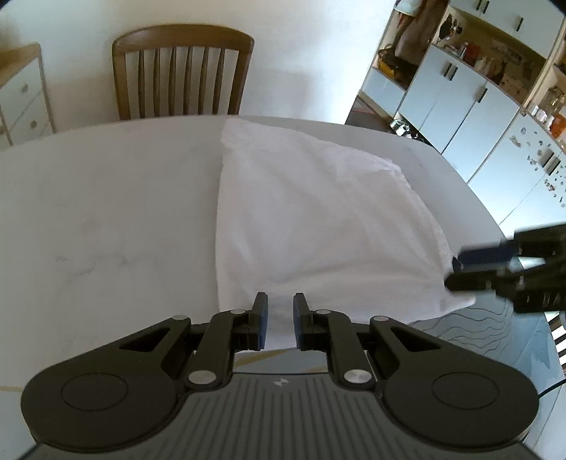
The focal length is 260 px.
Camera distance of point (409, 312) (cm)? 17.8cm, roughly.
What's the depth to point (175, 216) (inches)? About 7.8in.
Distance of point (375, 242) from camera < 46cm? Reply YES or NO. YES.
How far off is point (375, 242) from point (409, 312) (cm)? 6.5cm
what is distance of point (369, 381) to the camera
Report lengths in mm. 55mm from the camera.
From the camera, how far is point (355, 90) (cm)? Maybe 105.0cm.
